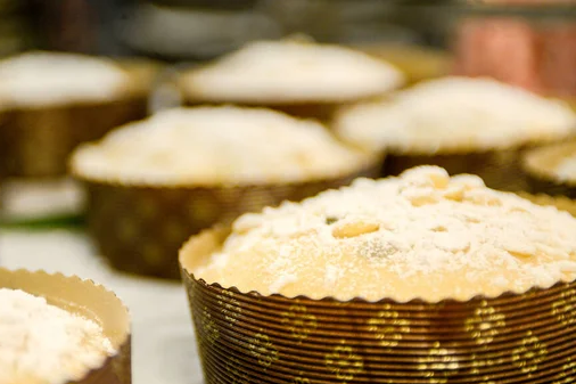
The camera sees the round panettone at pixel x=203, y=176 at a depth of 28.9 in.
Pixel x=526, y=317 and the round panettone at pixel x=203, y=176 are 9.8 in apart.
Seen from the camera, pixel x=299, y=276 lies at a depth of 22.1 in.
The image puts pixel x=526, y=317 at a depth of 21.0 in.
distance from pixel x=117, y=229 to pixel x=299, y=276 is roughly 8.5 in
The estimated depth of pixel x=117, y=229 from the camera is 29.8 in.
